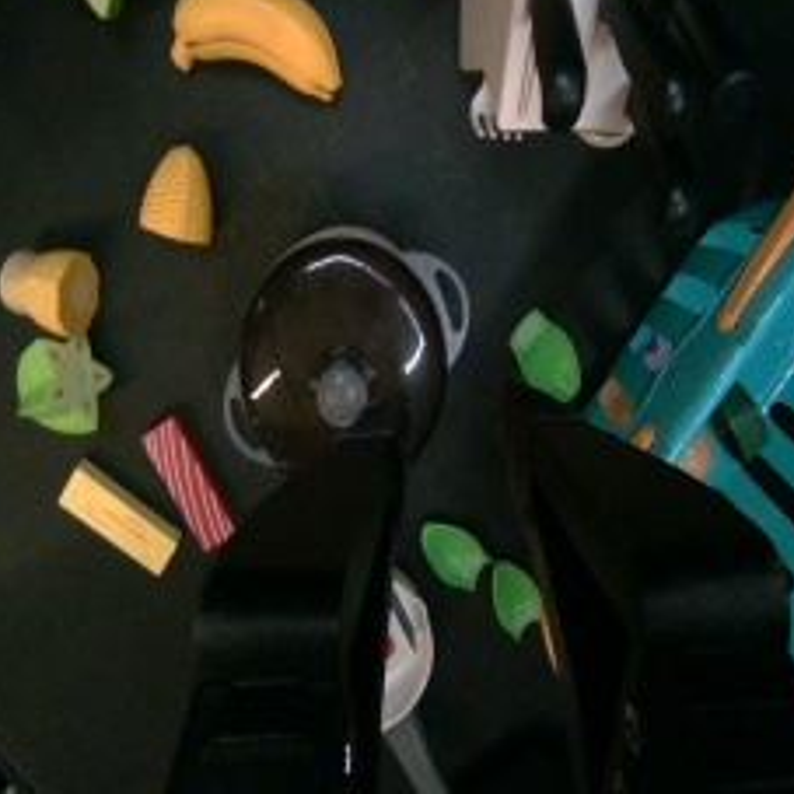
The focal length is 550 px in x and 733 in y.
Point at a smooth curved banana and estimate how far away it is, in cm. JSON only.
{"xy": [222, 15], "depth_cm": 28.1}
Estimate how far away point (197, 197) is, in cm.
30.5
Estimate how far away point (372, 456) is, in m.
0.105
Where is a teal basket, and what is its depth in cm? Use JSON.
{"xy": [767, 369], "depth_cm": 37.3}
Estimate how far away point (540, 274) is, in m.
0.354
